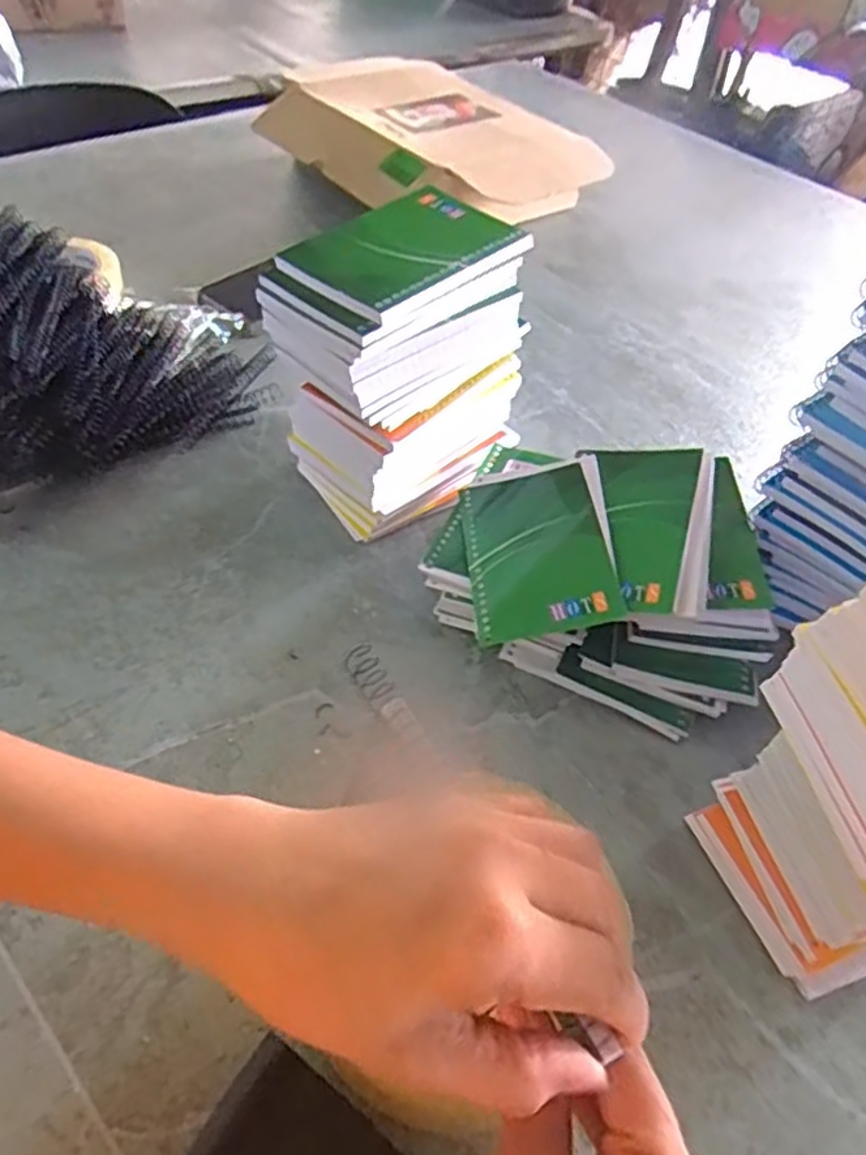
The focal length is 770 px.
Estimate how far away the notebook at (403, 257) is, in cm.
44.2
